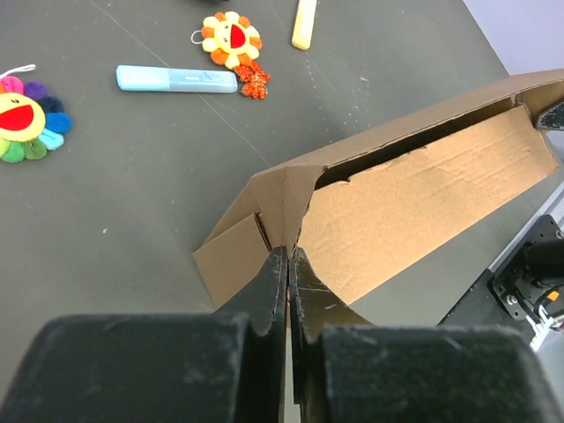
Query: If the camera stays put, does the blue marker near <134, 78> need to go right or left to end up horizontally centred?
Result: right
Query: quick one: does the blue marker near <134, 78> move right or left to get to the cardboard near <390, 191>?
Result: right
Query: To get the cardboard near <390, 191> to the blue marker near <134, 78>, which way does it have to go in the frame: down or up?
Result: up
Query: Is the blue marker near <134, 78> narrow enough for gripper fingers that max out at 1.6 in?
Result: yes
Query: If the blue marker near <134, 78> stays put, does the cardboard near <390, 191> need a nudge closer to the camera or farther from the camera to meet it?
Result: farther
Query: In this photo, with respect to the blue marker near <134, 78>, does the yellow marker near <308, 18> appear left or right?
Result: right
Query: Relative to where the yellow marker near <308, 18> is, is the cardboard near <390, 191> farther from the lens or closer to it?
Result: closer
